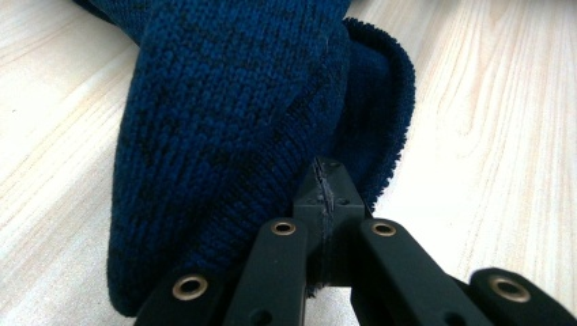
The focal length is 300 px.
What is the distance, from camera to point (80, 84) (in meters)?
0.123

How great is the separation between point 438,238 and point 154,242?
108 millimetres

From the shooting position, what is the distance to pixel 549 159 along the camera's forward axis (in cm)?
15.1

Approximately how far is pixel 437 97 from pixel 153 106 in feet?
0.474

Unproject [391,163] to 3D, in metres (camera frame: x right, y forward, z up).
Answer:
(0.039, 0.111, 0.000)

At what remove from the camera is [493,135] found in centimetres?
15.2

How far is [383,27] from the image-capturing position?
0.174 metres

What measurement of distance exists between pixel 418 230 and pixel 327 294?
0.051m

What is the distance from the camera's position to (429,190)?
13.1cm

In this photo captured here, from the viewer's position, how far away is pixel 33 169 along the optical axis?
0.106m

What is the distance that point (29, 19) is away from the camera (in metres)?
0.133

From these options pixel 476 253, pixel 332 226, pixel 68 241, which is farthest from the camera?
pixel 476 253

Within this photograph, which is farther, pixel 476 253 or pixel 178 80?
pixel 476 253

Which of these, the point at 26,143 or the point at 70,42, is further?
the point at 70,42

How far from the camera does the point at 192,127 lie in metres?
0.066

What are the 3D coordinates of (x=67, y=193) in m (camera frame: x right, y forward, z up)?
(-0.079, 0.104, -0.011)

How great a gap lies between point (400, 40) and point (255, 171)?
0.141m
